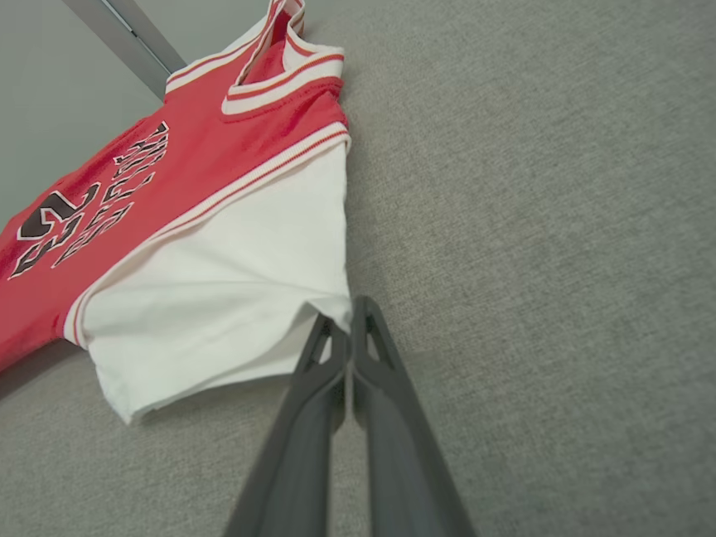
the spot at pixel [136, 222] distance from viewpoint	21 cm.
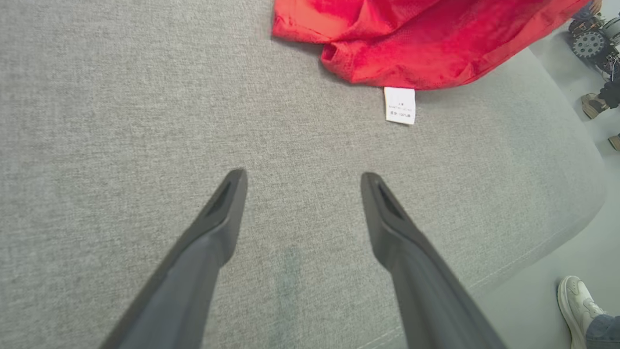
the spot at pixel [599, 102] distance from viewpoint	156 cm.
